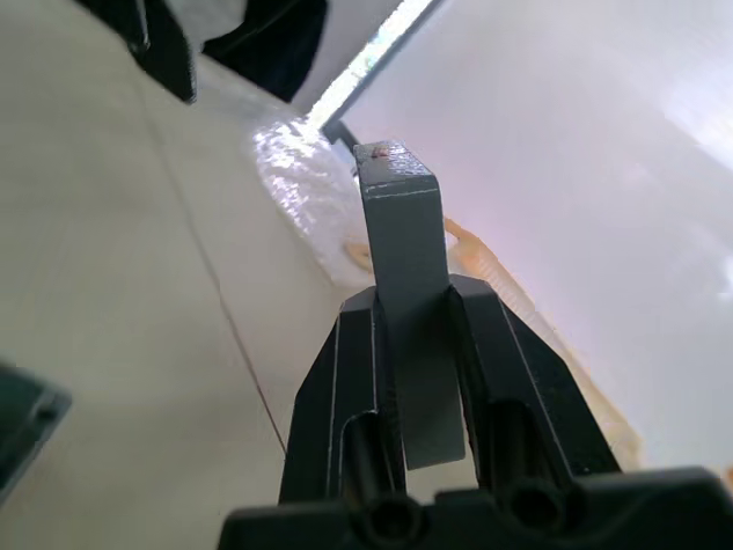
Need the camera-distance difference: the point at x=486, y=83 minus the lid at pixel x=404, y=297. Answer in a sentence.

The extra depth of the point at x=486, y=83 over the lid at pixel x=404, y=297 is 0.746m.

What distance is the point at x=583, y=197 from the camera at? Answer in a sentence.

The depth at the point at x=583, y=197 is 0.756m.

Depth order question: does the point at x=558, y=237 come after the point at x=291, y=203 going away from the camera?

yes

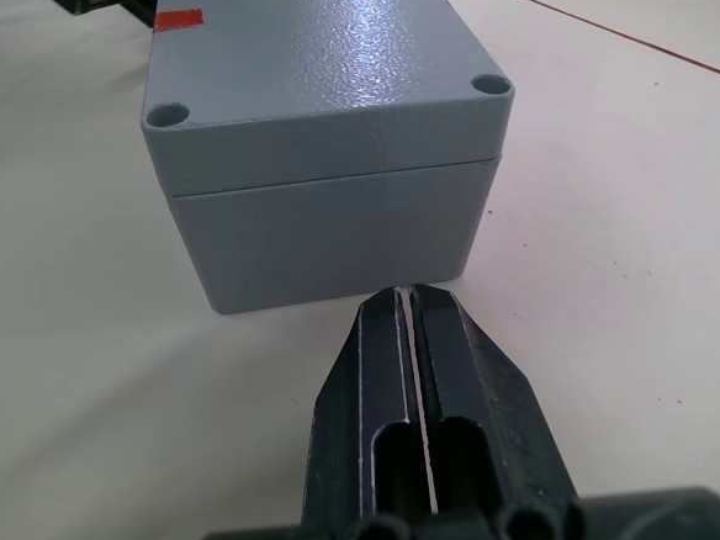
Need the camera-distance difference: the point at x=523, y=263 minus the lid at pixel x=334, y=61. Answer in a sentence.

The extra depth of the point at x=523, y=263 over the lid at pixel x=334, y=61 is 0.035m.

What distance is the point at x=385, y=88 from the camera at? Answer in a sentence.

The depth at the point at x=385, y=88 is 0.086m.

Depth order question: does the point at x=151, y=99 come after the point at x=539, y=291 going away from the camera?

no

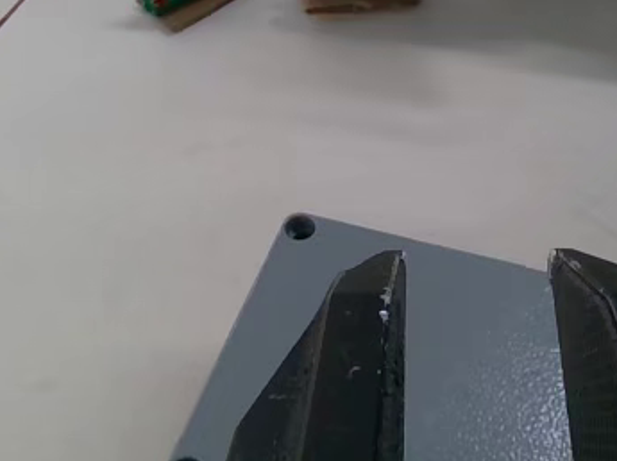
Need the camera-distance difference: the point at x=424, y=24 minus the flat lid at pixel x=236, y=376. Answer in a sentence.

The extra depth of the point at x=424, y=24 over the flat lid at pixel x=236, y=376 is 0.148m.

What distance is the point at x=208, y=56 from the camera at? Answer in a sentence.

The depth at the point at x=208, y=56 is 0.303m.

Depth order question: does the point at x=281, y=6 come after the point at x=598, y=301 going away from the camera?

yes

